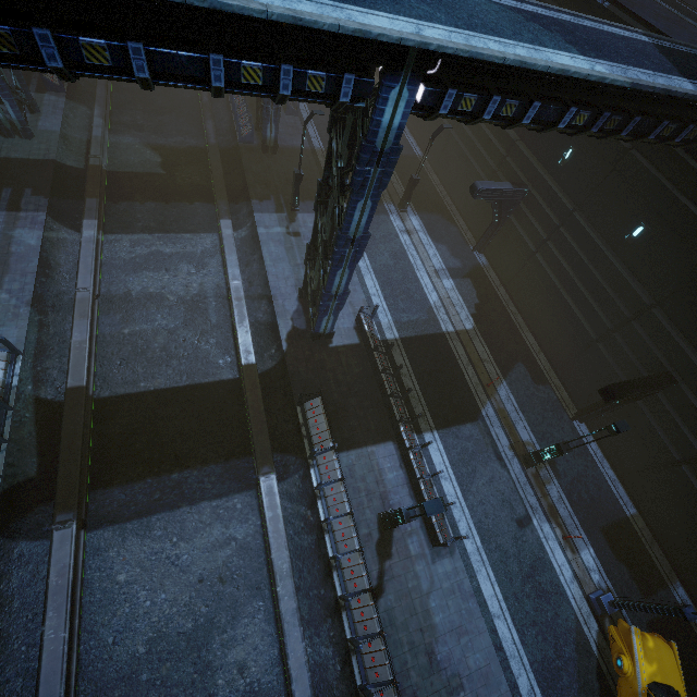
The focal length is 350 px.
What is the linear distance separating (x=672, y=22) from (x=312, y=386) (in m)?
22.8

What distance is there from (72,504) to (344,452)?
382 inches

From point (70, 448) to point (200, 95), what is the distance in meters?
26.3

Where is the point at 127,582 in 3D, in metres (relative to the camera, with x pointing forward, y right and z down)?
(11.77, -7.45, 7.89)

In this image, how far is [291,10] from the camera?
5.96 m

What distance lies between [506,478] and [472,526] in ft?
9.53

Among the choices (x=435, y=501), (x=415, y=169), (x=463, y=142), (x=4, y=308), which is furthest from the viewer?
(x=415, y=169)

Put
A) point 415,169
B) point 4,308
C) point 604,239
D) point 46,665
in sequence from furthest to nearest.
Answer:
point 415,169
point 604,239
point 4,308
point 46,665

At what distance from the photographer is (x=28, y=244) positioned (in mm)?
16125

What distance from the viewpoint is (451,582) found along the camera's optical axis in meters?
13.1

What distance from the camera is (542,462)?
15570mm

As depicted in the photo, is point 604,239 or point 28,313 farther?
point 604,239

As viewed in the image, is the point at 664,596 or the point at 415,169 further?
the point at 415,169

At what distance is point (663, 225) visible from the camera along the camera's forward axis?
14.2 metres

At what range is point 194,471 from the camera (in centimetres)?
1394

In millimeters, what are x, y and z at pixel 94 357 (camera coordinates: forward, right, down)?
(15102, -11019, 401)

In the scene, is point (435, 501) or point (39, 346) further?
point (39, 346)

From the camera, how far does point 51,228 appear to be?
1723 cm

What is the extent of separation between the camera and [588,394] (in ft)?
59.4

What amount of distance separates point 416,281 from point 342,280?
8599 millimetres

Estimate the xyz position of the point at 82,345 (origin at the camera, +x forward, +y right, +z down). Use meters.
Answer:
(14.70, -11.23, -0.11)

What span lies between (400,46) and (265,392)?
13.2 meters

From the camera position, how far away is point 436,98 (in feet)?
27.7
